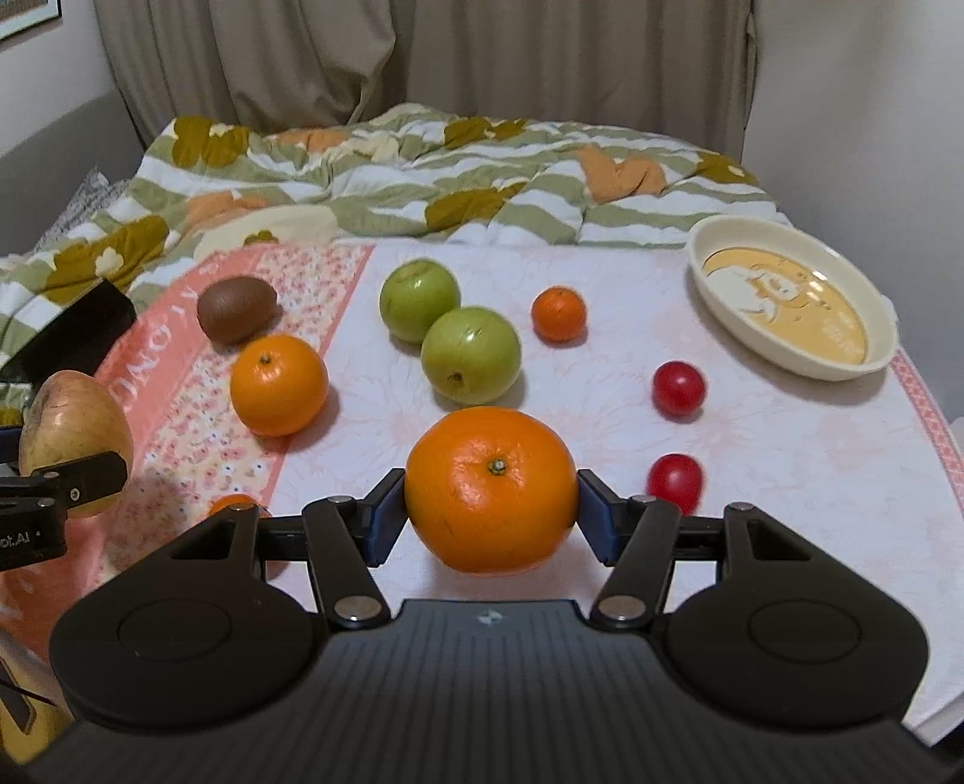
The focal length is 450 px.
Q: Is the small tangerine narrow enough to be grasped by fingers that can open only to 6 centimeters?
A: yes
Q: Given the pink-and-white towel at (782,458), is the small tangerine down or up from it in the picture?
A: up
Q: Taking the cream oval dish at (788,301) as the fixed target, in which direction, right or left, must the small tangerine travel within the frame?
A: right
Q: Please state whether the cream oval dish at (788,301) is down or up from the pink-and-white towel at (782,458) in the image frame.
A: up
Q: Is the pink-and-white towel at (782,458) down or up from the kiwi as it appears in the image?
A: down
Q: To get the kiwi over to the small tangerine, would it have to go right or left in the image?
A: right
